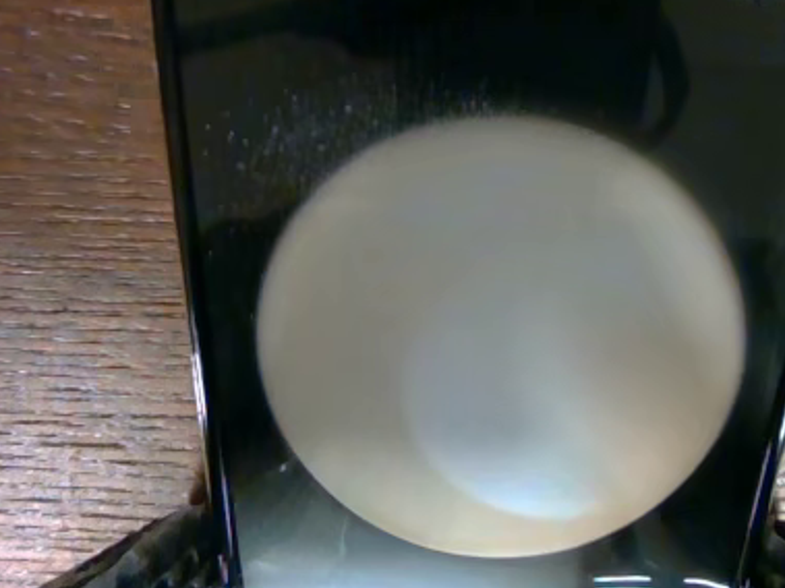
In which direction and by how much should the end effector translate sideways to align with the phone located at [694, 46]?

right: 0.8 in

